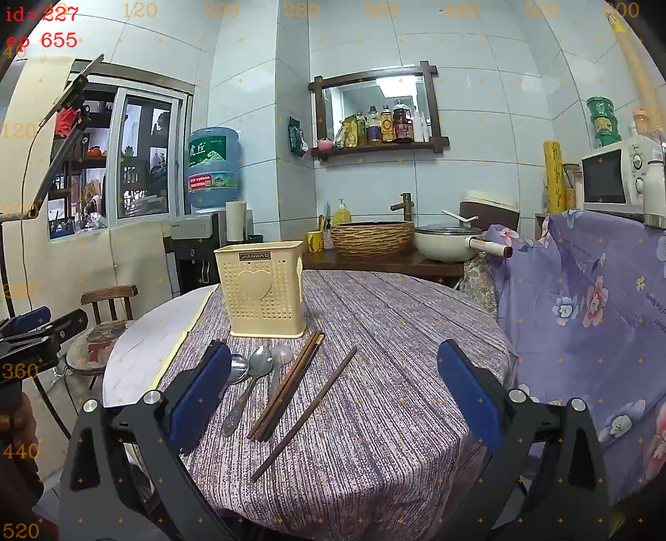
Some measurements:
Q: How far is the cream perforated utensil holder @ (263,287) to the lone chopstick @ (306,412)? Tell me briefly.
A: ~21.3 centimeters
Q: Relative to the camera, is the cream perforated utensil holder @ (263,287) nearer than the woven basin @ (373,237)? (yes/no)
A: Yes
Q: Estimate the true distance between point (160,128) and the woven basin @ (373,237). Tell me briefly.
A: 125.2 centimeters or so.
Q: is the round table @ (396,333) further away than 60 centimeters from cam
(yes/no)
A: No
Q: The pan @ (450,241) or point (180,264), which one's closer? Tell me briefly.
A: The pan @ (450,241) is nearer.
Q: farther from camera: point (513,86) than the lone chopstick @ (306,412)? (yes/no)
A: Yes
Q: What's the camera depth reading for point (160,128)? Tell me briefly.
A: That's 98.8 centimeters.
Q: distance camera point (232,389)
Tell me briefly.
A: Roughly 27.4 centimeters from the viewpoint.
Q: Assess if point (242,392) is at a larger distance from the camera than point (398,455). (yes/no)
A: Yes
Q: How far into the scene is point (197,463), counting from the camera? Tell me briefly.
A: Depth: 15.6 centimeters.
